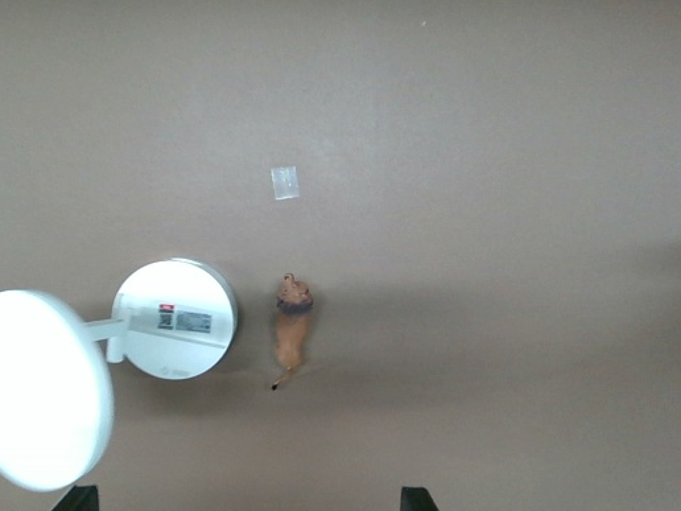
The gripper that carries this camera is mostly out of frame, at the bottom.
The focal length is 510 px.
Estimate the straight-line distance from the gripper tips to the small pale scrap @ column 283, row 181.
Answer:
About 0.380 meters
